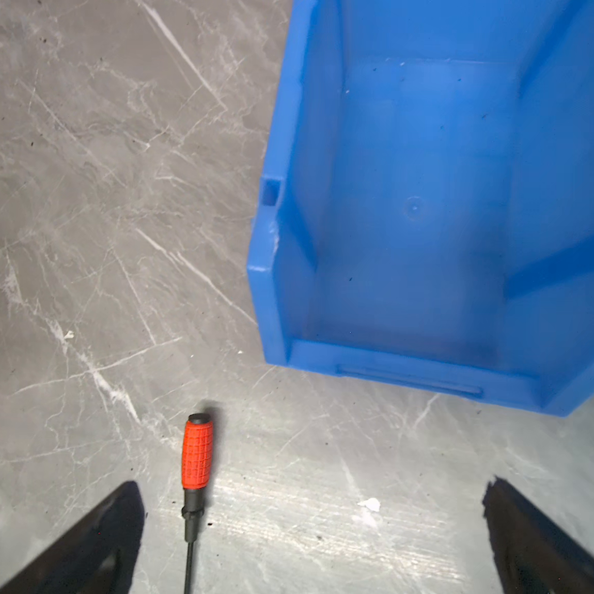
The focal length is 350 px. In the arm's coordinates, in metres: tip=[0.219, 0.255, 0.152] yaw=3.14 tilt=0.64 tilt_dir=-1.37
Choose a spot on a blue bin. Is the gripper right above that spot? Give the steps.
Blue bin: at (460, 248)
Where the gripper would land: (343, 416)
Error right in the image ≈ 0.082 m
Error up in the image ≈ 0.105 m
Image right, in the arm's axes = (cos(yaw), sin(yaw)) = (cos(3.14), sin(3.14)) = (-1.000, 0.002)
Image up, in the arm's axes = (-sin(yaw), cos(yaw)) = (-0.002, -1.000)
Move = error right * image right + error up * image up = 0.082 * (-1.000, 0.002) + 0.105 * (-0.002, -1.000) = (-0.082, -0.105) m
New position = tip + move = (0.219, 0.255) + (-0.082, -0.105) = (0.137, 0.150) m
Length of the move = sqrt((-0.082)^2 + (-0.105)^2) = 0.133 m
Lined up (within 0.02 m)? 0.133 >= 0.02, so no
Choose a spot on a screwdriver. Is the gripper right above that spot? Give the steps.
Screwdriver: at (199, 433)
Where the gripper would land: (343, 416)
Error right in the image ≈ -0.093 m
Error up in the image ≈ -0.008 m
Image right, in the arm's axes = (cos(yaw), sin(yaw)) = (cos(3.14), sin(3.14)) = (-1.000, 0.002)
Image up, in the arm's axes = (-sin(yaw), cos(yaw)) = (-0.002, -1.000)
Move = error right * image right + error up * image up = -0.093 * (-1.000, 0.002) + (-0.008) * (-0.002, -1.000) = (0.093, 0.008) m
New position = tip + move = (0.219, 0.255) + (0.093, 0.008) = (0.312, 0.263) m
Length of the move = sqrt(0.093^2 + 0.008^2) = 0.093 m
Lined up (within 0.02 m)? 0.093 >= 0.02, so no
